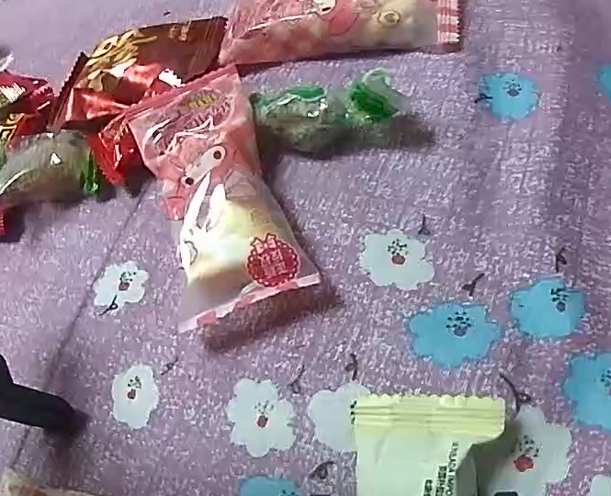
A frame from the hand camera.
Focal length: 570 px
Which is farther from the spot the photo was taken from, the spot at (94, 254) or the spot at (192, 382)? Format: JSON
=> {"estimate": "spot at (94, 254)"}
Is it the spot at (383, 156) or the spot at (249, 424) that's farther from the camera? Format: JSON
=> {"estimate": "spot at (383, 156)"}
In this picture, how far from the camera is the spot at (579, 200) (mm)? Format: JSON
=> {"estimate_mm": 147}
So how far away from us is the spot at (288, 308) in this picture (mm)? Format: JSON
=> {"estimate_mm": 154}
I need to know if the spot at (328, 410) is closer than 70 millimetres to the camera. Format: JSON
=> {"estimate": false}
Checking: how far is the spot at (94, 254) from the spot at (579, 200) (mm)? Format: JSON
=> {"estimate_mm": 155}
